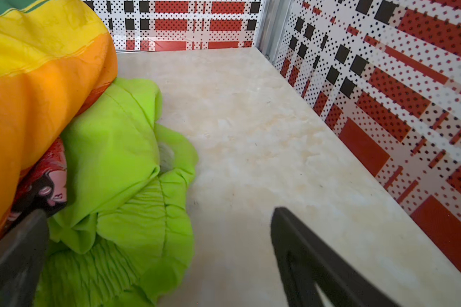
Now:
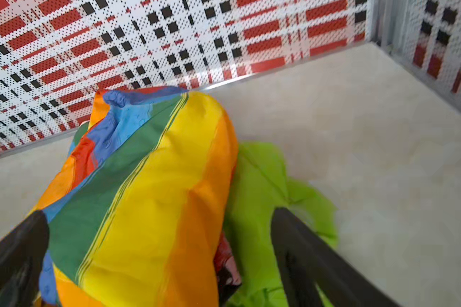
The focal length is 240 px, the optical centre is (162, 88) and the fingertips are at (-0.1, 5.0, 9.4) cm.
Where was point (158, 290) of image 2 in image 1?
out of view
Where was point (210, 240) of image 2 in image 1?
[30, 128]
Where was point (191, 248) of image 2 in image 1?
out of view
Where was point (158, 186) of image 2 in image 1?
out of view
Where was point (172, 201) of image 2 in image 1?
out of view
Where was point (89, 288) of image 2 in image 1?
out of view
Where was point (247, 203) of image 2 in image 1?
[104, 117]
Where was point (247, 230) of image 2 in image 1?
[94, 143]
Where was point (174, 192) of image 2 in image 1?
out of view
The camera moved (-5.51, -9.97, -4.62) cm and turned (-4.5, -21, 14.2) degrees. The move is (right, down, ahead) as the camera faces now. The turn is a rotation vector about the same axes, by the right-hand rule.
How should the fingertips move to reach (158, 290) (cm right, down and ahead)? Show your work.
Match in image 1: out of view, so can't triangulate
Depth: about 15.8 cm
Right of the camera: about -0.3 cm
Down from the camera: about 12.5 cm
Offset = (right, down, depth) - fingertips = (-0.3, 12.5, 15.8) - (-0.1, 5.0, 9.4) = (-0.2, 7.5, 6.4) cm
Would closing now pinch that exact spot? no
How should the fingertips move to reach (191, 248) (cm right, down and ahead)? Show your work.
Match in image 1: out of view, so can't triangulate
Depth: about 18.6 cm
Right of the camera: about 2.2 cm
Down from the camera: about 11.6 cm
Offset = (right, down, depth) - fingertips = (2.2, 11.6, 18.6) - (-0.1, 5.0, 9.4) = (2.3, 6.6, 9.2) cm
Would closing now pinch that exact spot? no
